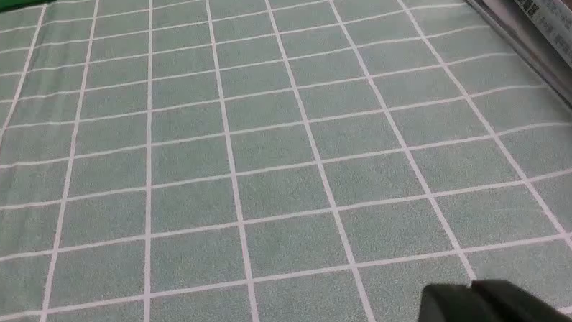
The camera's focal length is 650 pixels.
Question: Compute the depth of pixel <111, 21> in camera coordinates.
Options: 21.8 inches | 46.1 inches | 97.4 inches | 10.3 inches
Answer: 21.8 inches

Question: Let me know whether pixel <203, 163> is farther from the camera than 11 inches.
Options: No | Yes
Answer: Yes

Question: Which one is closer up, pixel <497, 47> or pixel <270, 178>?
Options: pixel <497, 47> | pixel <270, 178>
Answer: pixel <270, 178>

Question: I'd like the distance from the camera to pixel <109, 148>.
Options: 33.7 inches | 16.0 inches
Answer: 16.0 inches

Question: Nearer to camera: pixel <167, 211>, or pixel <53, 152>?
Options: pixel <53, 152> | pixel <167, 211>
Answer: pixel <167, 211>

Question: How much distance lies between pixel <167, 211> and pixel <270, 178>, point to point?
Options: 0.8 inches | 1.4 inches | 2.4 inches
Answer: 2.4 inches

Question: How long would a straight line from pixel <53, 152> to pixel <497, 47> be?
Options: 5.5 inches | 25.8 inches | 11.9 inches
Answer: 11.9 inches

